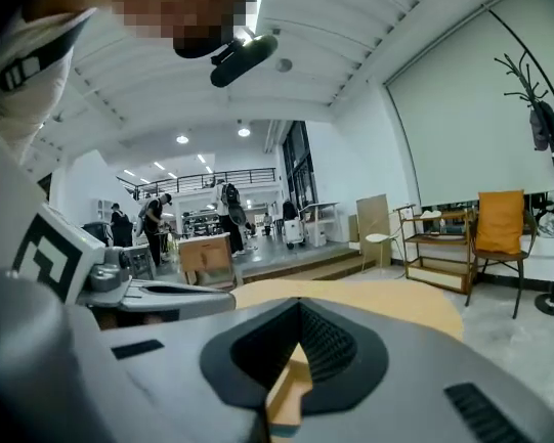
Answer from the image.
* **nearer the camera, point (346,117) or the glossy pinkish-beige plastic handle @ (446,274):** glossy pinkish-beige plastic handle not visible
